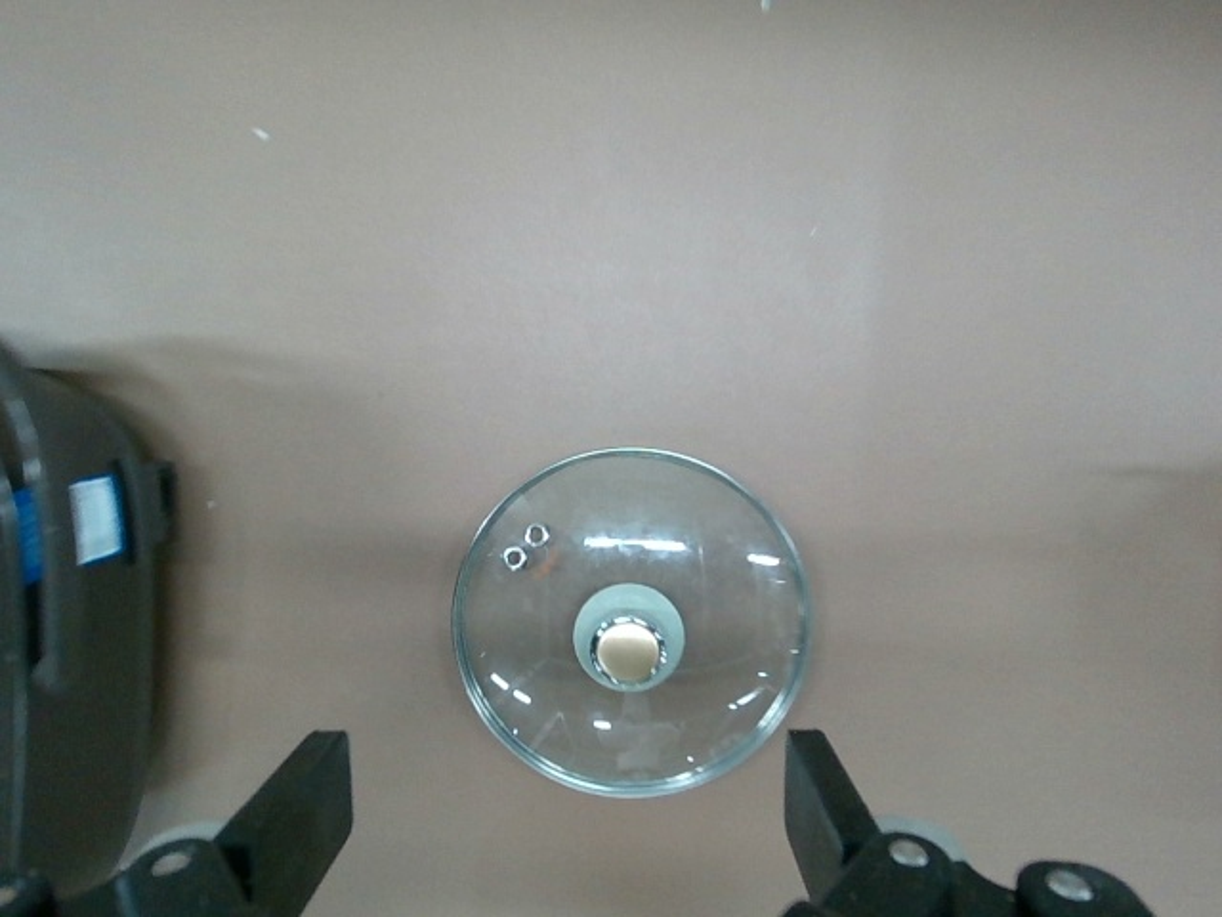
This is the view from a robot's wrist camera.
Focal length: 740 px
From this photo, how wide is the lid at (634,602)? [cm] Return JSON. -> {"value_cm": 24.3}
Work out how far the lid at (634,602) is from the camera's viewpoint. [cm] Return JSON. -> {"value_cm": 47.1}
